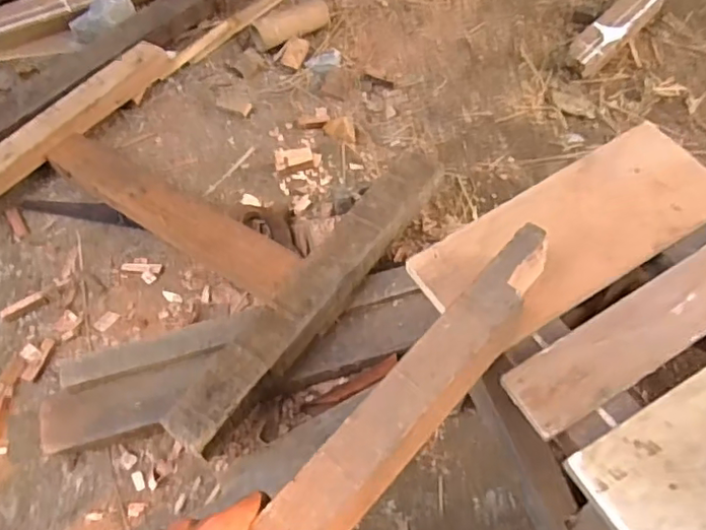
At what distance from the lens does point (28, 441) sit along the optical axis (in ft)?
2.399

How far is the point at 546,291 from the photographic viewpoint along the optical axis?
53.3 cm

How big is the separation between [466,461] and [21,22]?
103.7 cm

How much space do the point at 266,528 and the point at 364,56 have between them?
2.868 ft

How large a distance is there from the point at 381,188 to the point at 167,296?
0.318 meters

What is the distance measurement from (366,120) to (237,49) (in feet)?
0.903

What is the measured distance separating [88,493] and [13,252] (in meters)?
0.373

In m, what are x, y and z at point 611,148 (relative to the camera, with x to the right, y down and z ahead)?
(0.239, -0.108, 0.579)

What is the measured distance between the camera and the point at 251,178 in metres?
0.933

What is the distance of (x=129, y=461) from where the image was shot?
71.5 centimetres

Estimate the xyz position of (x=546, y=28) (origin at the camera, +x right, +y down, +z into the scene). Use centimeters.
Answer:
(34.2, -41.8, 110.1)

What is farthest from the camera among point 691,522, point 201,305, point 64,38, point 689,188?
point 64,38

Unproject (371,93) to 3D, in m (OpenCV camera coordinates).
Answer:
(0.031, -0.288, 1.041)

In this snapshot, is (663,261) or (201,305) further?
(201,305)

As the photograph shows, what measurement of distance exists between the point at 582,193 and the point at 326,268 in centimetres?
29.0

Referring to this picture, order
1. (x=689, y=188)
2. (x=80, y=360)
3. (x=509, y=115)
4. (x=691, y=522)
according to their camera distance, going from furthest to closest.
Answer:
(x=509, y=115) → (x=80, y=360) → (x=689, y=188) → (x=691, y=522)

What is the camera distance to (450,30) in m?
1.101

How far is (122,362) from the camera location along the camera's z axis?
2.367 ft

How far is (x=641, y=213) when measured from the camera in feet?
1.797

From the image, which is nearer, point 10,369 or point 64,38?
point 10,369

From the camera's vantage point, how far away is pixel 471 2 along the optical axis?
44.94 inches

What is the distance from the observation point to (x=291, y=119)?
99.2cm

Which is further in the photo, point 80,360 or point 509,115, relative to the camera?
point 509,115
